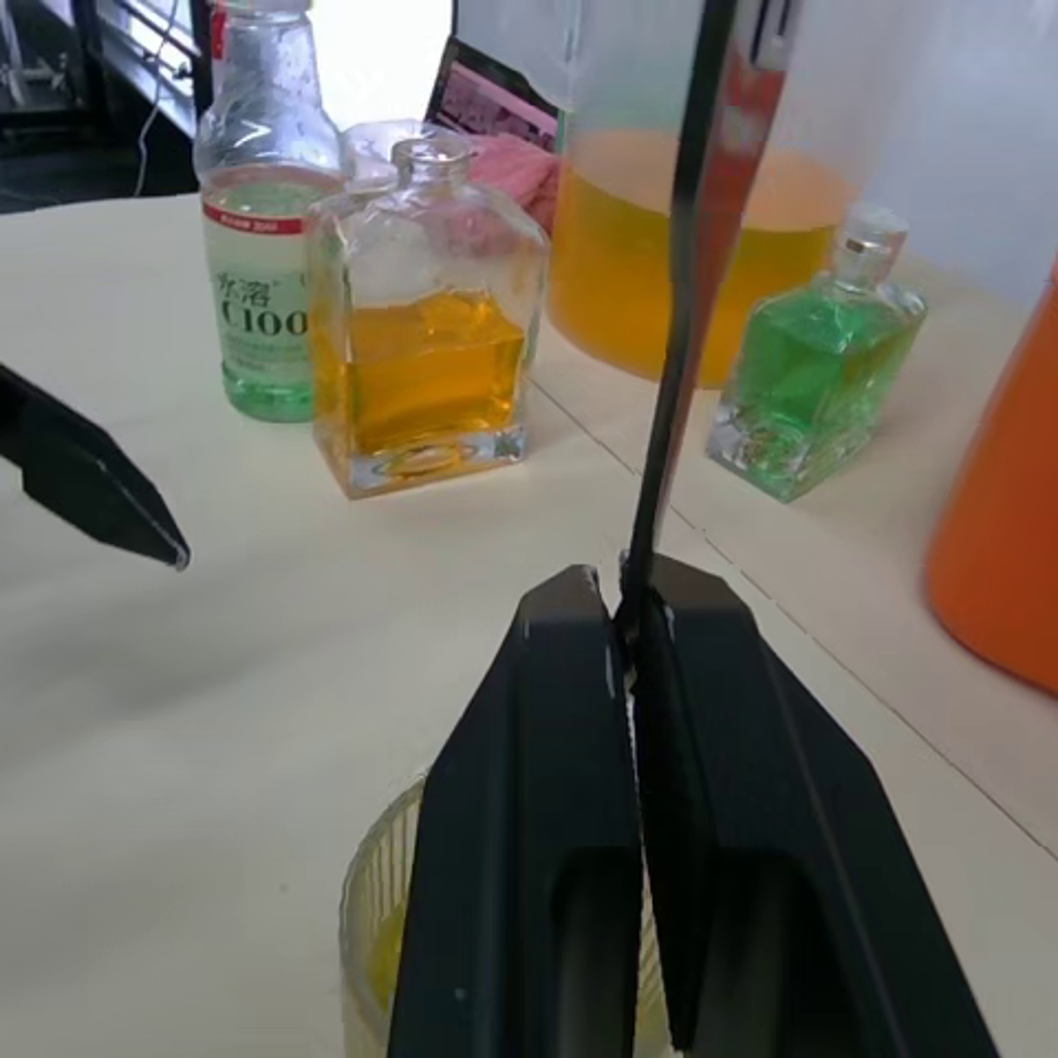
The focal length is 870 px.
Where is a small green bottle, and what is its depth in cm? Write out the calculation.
Pixel: (825, 347)
Endpoints: (760, 487), (885, 210)
Size in pixels = √((885 - 760)² + (487 - 210)²) = 304 px
True size ≈ 13.8 cm
Depth = focal length · true size / size in pixels = 870 · 13.8 / 304 = 39.5 cm
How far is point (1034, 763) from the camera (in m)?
0.320
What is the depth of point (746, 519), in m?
0.415
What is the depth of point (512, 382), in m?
0.384
